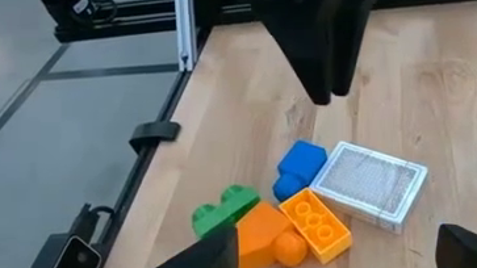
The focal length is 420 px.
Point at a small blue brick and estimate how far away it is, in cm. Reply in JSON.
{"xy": [306, 158], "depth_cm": 39.9}
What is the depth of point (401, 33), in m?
0.548
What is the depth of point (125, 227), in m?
0.425
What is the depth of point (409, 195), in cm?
36.3
